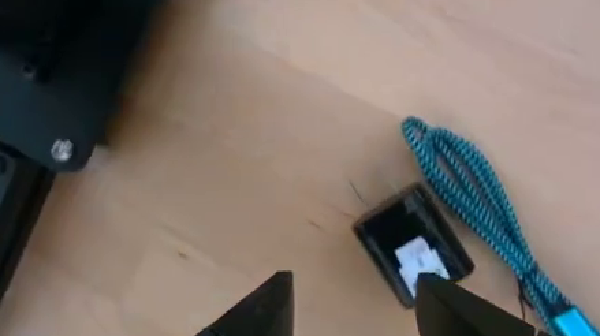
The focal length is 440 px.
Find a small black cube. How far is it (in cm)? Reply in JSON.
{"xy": [414, 247], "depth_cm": 17.3}
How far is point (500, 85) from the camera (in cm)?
17.9
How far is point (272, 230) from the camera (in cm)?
19.8
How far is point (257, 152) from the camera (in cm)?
19.6
